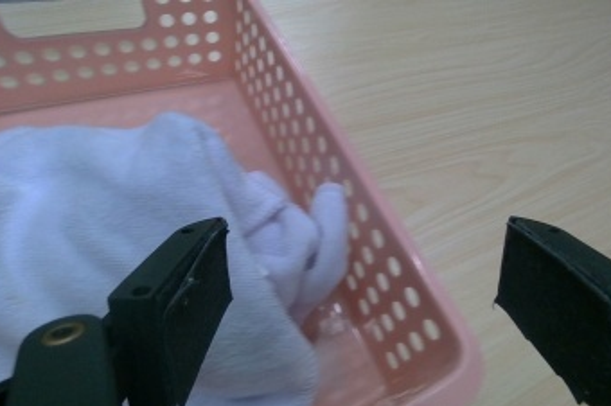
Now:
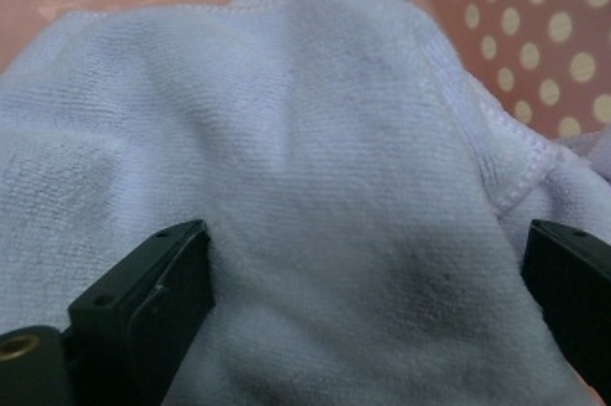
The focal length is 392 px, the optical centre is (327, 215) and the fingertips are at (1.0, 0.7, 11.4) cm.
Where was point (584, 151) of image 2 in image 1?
[308, 209]
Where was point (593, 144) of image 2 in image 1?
[311, 205]
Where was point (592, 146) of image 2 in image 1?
[310, 206]
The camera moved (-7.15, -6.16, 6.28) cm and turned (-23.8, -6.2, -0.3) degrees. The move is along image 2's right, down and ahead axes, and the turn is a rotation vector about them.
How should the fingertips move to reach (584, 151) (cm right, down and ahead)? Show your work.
Match in image 1: (308, 209)
Lens distortion: small
Without the rotation = (308, 209) rotated by (23.8, 6.2, 0.3) degrees = (352, 35)
Disparity in x = 352 - 584 = -232 px
Pixels from centre = 352 - 327 = 25 px
Depth = (focal length × move right - pixels from centre × move ahead) / disparity = (392 × (-7.15) - 25 × 6.28) / (-232) = (-2802.8 - 157) / (-232) = -2959.8 / (-232) = 12.8 cm
Right of the camera = (x - centre x) × depth / focal length = (584 - 327) × 12.8 / 392 = 8.4 cm
Down from the camera = (y - centre y) × depth / focal length = (151 - 215) × 12.8 / 392 = -2.1 cm
Offset = (right, down, depth) - fingertips = (8.4, -2.1, 12.8) - (1.0, 0.7, 11.4) = (7.4, -2.8, 1.4) cm
Between the fingers? no
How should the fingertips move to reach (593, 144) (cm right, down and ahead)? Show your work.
Match in image 1: (311, 205)
Lens distortion: small
Without the rotation = (311, 205) rotated by (23.8, 6.2, 0.3) degrees = (355, 30)
Disparity in x = 355 - 593 = -238 px
Pixels from centre = 355 - 327 = 28 px
Depth = (focal length × move right - pixels from centre × move ahead) / disparity = (392 × (-7.15) - 28 × 6.28) / (-238) = (-2802.8 - 175.84) / (-238) = -2978.64 / (-238) = 12.5 cm
Right of the camera = (x - centre x) × depth / focal length = (593 - 327) × 12.5 / 392 = 8.5 cm
Down from the camera = (y - centre y) × depth / focal length = (144 - 215) × 12.5 / 392 = -2.3 cm
Offset = (right, down, depth) - fingertips = (8.5, -2.3, 12.5) - (1.0, 0.7, 11.4) = (7.5, -3.0, 1.1) cm
Between the fingers? no
